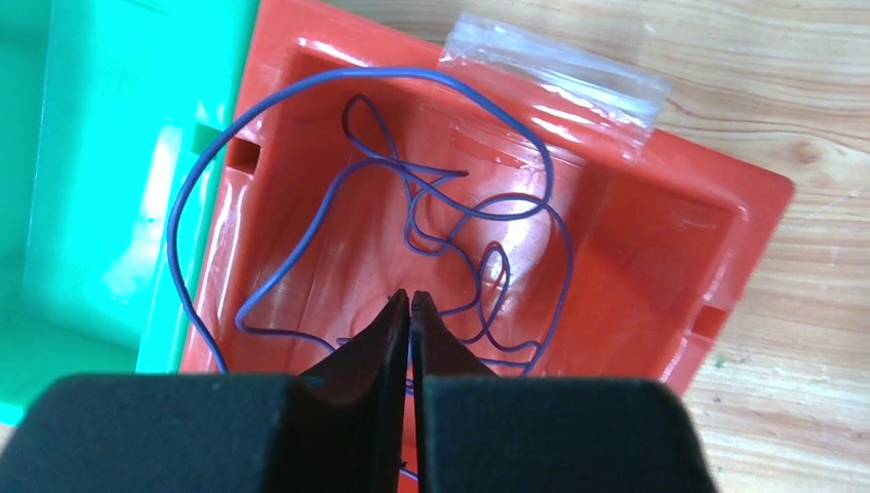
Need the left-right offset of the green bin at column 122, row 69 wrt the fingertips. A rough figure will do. That's 11 centimetres to the left.
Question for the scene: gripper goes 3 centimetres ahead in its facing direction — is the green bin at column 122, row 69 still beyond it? Yes
